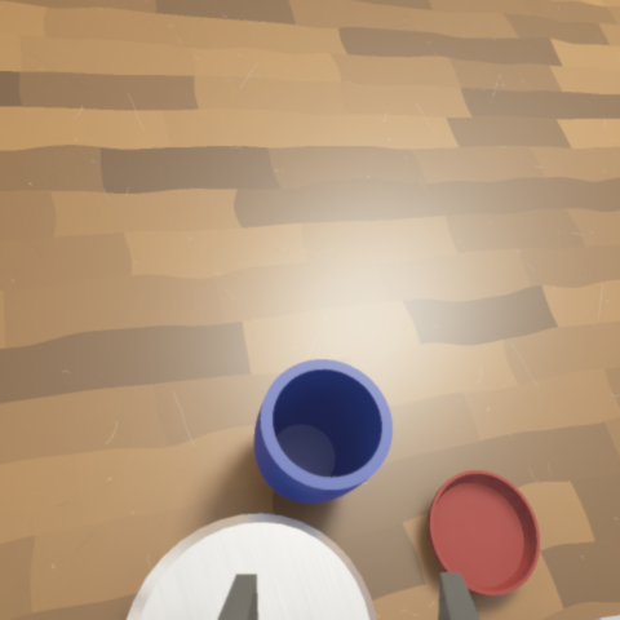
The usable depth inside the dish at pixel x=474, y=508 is 8 mm.
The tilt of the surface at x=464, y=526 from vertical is 90 deg.
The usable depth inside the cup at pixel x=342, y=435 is 45 mm.
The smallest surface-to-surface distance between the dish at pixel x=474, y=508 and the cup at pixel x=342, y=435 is 36 mm.
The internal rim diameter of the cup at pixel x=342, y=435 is 42 mm.
